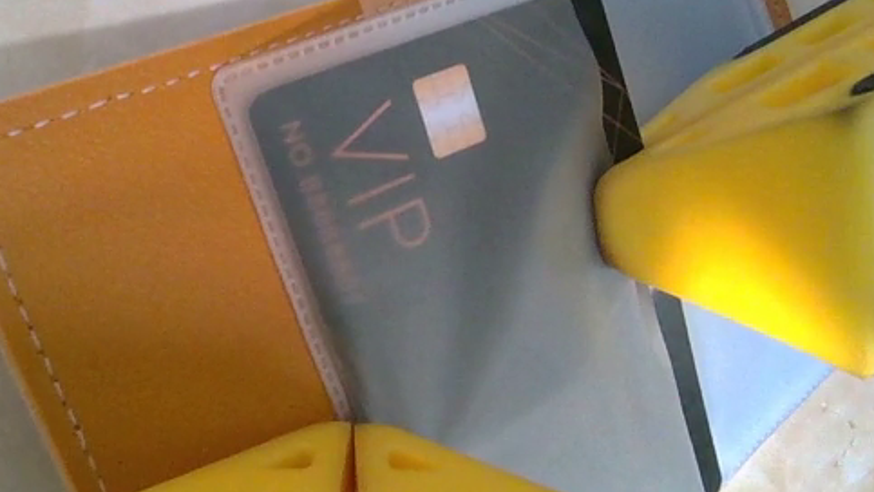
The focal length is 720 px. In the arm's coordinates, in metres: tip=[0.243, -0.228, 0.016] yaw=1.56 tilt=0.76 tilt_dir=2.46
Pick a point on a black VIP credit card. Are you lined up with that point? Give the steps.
Black VIP credit card: pixel (465, 230)
Where the gripper would land if lowered straight down: (328, 450)
Error right in the picture ≈ 0.015 m
Error up in the picture ≈ 0.030 m
Picture right, in the arm's axes = (cos(yaw), sin(yaw)) = (cos(1.56), sin(1.56)) = (0.011, 1.000)
Picture up, in the arm's axes = (-sin(yaw), cos(yaw)) = (-1.000, 0.011)
Move = error right × picture right + error up × picture up = 0.015 × (0.011, 1.000) + 0.030 × (-1.000, 0.011) = (-0.030, 0.015) m
New position = tip + move = (0.243, -0.228) + (-0.030, 0.015) = (0.213, -0.213) m
Length of the move = √((-0.030)² + 0.015²) = 0.034 m
Lined up (within 0.02 m)? 0.034 ≥ 0.02, so no
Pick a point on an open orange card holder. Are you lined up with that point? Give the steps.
Open orange card holder: pixel (138, 248)
Where the gripper would land if lowered straight down: (328, 450)
Error right in the picture ≈ -0.029 m
Error up in the picture ≈ 0.027 m
Picture right, in the arm's axes = (cos(yaw), sin(yaw)) = (cos(1.56), sin(1.56)) = (0.011, 1.000)
Picture up, in the arm's axes = (-sin(yaw), cos(yaw)) = (-1.000, 0.011)
Move = error right × picture right + error up × picture up = -0.029 × (0.011, 1.000) + 0.027 × (-1.000, 0.011) = (-0.027, -0.029) m
New position = tip + move = (0.243, -0.228) + (-0.027, -0.029) = (0.216, -0.257) m
Length of the move = √((-0.027)² + (-0.029)²) = 0.040 m
Lined up (within 0.02 m)? 0.040 ≥ 0.02, so no
